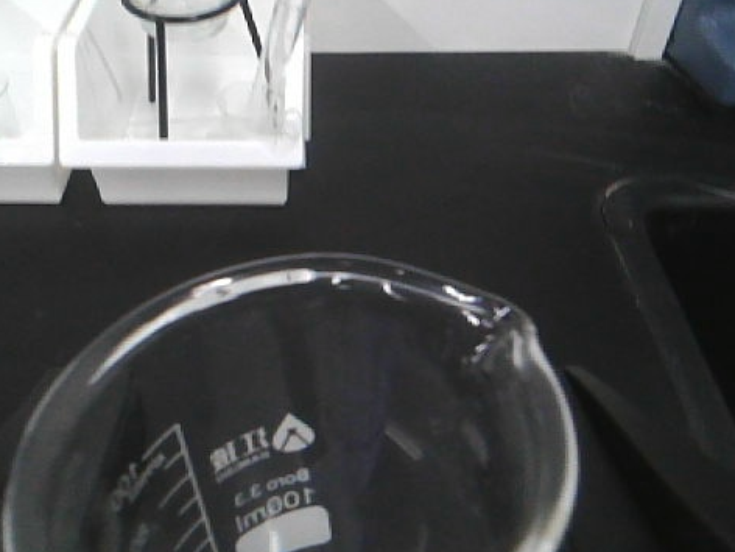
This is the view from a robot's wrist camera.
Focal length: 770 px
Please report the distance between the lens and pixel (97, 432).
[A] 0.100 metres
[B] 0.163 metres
[A]
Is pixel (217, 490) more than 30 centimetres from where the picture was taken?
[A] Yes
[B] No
[B]
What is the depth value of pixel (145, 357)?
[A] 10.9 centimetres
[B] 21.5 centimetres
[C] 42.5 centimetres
[A]
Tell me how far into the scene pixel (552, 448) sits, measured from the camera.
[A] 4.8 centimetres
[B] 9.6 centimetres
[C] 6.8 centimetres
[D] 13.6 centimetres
[B]
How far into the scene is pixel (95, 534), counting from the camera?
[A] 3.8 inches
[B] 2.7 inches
[A]
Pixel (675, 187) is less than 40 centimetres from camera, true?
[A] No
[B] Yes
[A]
